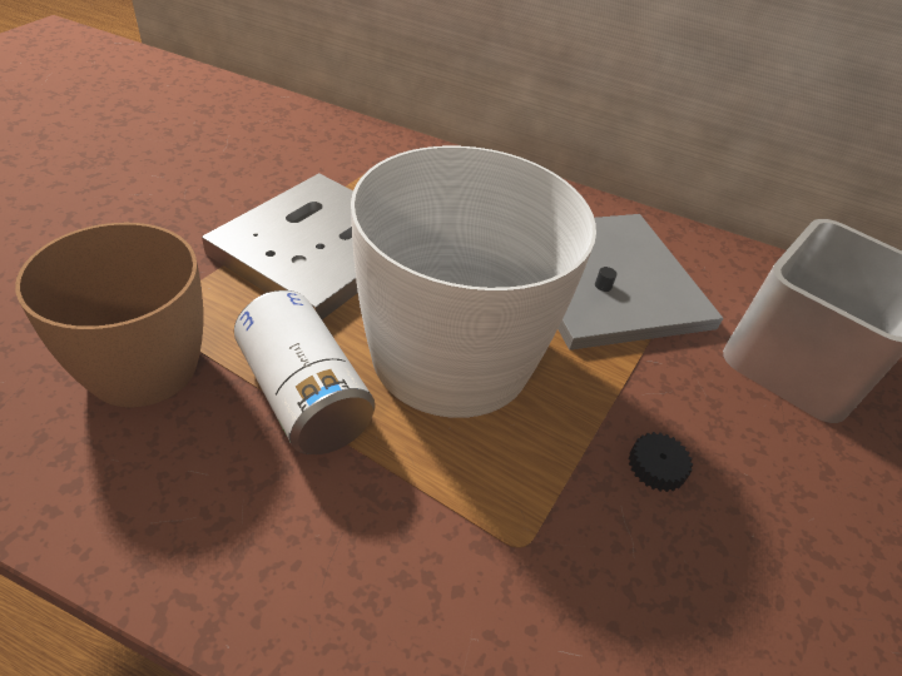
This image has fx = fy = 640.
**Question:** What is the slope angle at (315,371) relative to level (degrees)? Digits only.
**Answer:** 4

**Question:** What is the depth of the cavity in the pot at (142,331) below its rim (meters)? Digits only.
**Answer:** 0.099

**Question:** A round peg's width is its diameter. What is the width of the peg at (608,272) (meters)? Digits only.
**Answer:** 0.017

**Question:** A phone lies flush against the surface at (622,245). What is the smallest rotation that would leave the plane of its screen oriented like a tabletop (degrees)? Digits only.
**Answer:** 0

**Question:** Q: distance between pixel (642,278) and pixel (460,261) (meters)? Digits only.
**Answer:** 0.193

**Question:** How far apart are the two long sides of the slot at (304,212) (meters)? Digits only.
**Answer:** 0.017

